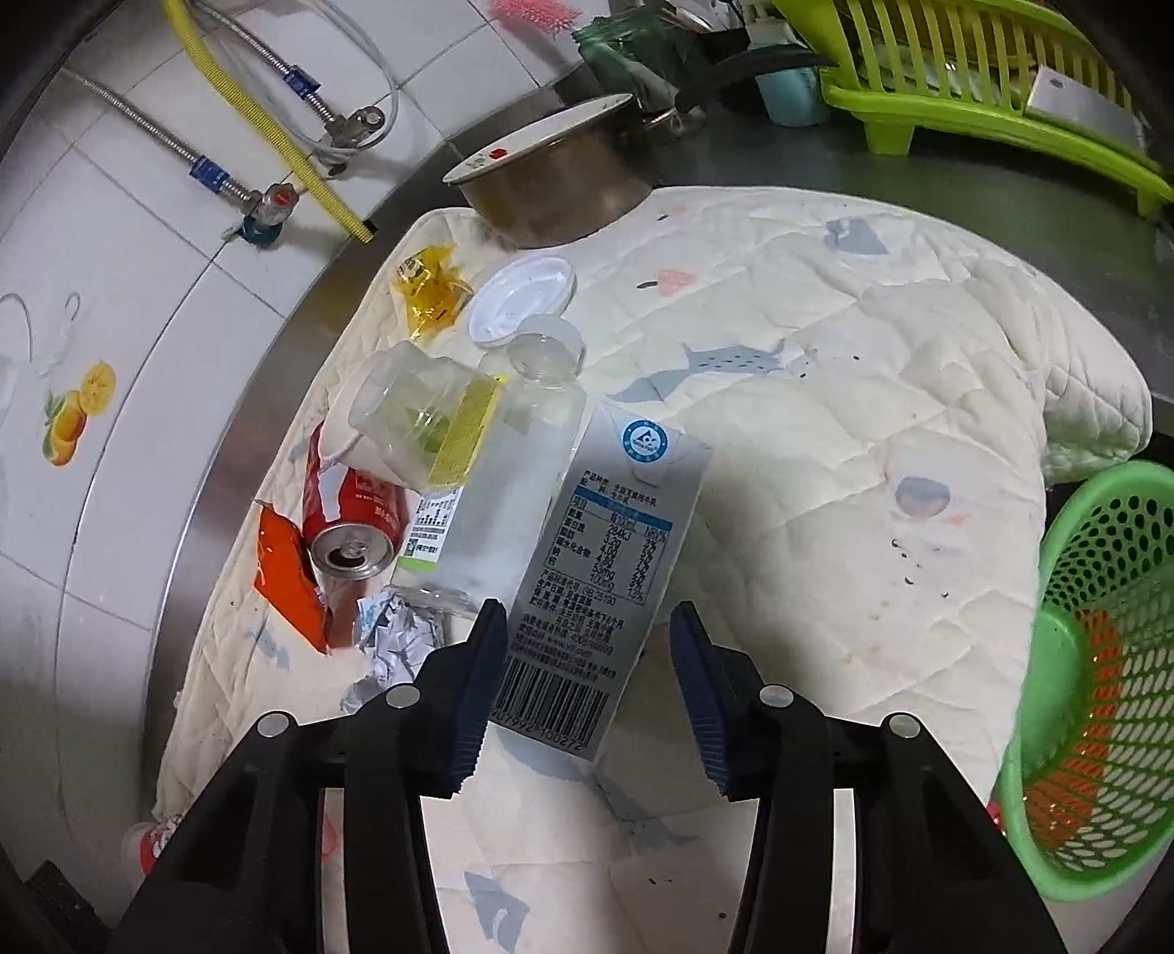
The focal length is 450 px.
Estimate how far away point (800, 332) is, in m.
0.198
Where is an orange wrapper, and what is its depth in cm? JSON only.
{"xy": [287, 580], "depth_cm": 21.8}
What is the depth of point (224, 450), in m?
0.300
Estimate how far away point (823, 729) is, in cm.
6.6
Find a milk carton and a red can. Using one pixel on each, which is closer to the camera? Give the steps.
Milk carton: at (602, 558), depth ≈ 13.0 cm
Red can: at (353, 521), depth ≈ 23.7 cm
Depths: 13.0 < 23.7
Answer: milk carton
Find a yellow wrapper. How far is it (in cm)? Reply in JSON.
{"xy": [434, 293], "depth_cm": 35.2}
